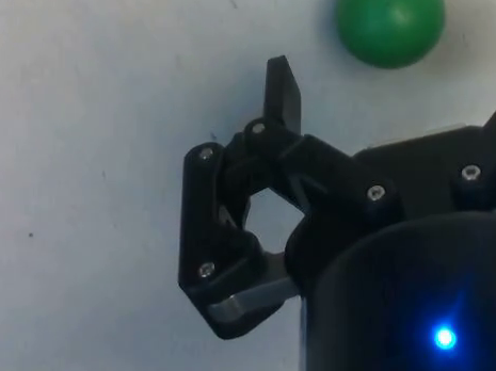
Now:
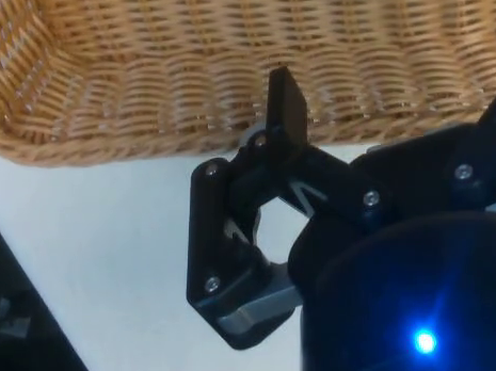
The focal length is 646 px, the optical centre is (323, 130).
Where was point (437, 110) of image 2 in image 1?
out of view
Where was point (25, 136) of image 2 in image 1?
out of view
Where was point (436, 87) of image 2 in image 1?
out of view
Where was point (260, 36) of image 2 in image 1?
out of view
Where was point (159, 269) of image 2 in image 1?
out of view
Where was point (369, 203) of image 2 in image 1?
moved
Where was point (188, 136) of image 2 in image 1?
out of view
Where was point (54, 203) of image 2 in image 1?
out of view
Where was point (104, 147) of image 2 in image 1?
out of view
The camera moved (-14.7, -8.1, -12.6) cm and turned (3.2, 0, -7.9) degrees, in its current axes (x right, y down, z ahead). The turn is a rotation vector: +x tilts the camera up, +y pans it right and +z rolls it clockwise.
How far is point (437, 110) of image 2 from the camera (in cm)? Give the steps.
Same point in image 1: out of view, so can't triangulate
Depth by eye ≈ 30.2 cm
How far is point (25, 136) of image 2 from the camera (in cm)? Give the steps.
Same point in image 1: out of view, so can't triangulate
Depth by eye ≈ 30.6 cm
